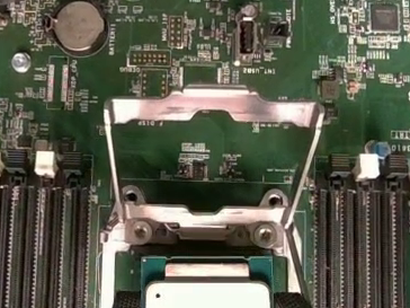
<question>Roughly how far is pixel x=229, y=199 from the cpu cover at x=209, y=105 in the actual scene in cm? Leave out the unit.</question>
<answer>3.7</answer>
<question>At what distance from the camera does pixel x=229, y=199 appear in cm? Leave out the unit.</question>
<answer>17.6</answer>
<question>Depth reading at the cpu cover at x=209, y=105 in cm? Leave out the unit.</question>
<answer>17.2</answer>
<question>Need depth of pixel x=176, y=170 from the camera. (in cm) Leave out the unit.</question>
<answer>17.5</answer>
<question>Can you estimate how far pixel x=248, y=210 is from pixel x=27, y=226 in cm? Leave out the unit.</question>
<answer>8.3</answer>
<question>Checking: how far is pixel x=347, y=221 from my camera right now in cm? Leave out the unit.</question>
<answer>17.4</answer>
